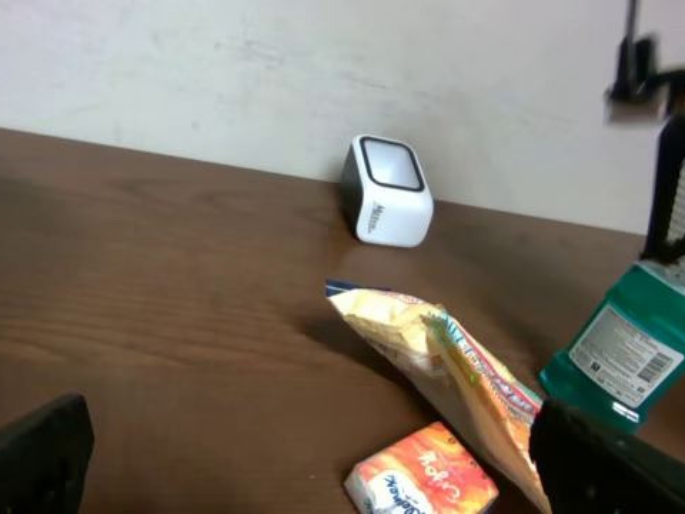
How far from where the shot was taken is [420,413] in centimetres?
34.0

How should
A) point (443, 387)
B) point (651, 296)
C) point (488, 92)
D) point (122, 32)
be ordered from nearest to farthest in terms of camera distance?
point (443, 387) → point (651, 296) → point (122, 32) → point (488, 92)

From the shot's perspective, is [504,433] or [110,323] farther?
[110,323]

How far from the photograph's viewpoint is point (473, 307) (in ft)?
1.584

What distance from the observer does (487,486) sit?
283 mm

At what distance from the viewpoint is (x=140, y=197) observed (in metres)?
0.459

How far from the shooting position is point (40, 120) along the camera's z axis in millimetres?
498

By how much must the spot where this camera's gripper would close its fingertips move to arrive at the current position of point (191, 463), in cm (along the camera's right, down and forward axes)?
(-7.6, 8.1, 15.7)

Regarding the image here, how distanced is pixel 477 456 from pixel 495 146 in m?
0.474

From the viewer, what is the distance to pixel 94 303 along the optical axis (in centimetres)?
32.4

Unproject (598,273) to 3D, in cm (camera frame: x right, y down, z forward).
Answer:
(34.8, 2.2, 65.6)

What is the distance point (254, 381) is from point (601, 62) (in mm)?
618

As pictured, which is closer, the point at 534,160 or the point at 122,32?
the point at 122,32

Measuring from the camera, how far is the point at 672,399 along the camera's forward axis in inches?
18.11

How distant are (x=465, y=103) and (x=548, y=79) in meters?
0.116

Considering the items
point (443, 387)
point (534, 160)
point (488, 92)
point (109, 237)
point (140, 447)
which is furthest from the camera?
point (534, 160)

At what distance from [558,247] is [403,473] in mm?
524

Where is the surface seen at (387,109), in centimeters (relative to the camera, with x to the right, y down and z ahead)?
(5.6, -18.8, 59.5)

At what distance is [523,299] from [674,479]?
0.492m

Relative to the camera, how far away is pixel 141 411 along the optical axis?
0.267 metres

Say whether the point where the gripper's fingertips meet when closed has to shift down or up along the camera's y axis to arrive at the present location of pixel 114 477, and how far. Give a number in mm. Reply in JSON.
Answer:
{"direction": "down", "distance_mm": 81}

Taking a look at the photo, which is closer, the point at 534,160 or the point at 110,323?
the point at 110,323

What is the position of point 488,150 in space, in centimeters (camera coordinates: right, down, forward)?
(20.4, -14.9, 66.6)

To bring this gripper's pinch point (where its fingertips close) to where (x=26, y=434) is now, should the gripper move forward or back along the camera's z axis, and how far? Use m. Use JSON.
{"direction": "back", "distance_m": 0.023}

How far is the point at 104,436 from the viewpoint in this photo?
0.247 meters

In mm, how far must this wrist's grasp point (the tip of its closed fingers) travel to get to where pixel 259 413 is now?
215

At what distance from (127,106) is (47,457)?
0.522 meters
